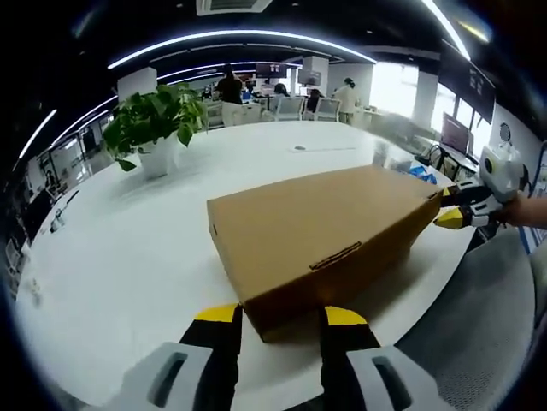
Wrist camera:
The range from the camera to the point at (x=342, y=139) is 76 cm.
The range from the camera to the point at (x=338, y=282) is 11 cm.
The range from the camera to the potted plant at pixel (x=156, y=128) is 34 cm.
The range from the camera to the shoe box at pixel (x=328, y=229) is 12 cm.
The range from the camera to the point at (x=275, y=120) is 243 cm.
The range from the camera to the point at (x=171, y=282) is 21 cm.
